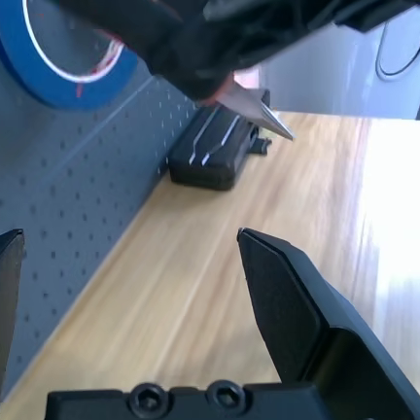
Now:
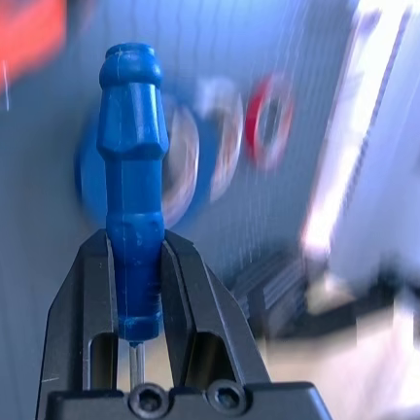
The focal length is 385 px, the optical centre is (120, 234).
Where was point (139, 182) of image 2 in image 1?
moved
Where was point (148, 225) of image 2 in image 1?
moved
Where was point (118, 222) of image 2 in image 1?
moved
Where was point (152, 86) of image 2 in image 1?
out of view
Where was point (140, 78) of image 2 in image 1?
moved
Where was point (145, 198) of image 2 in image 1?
moved
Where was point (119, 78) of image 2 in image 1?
moved
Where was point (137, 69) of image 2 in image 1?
out of view
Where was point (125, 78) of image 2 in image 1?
out of view
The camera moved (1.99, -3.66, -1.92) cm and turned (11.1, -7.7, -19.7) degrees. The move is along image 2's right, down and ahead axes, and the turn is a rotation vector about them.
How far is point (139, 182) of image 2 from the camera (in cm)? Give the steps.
Same point in image 1: it moved, so can't triangulate
Depth by eye ~ 11.4 cm
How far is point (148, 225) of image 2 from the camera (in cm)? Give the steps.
Same point in image 1: it moved, so can't triangulate
Depth by eye ~ 11.7 cm
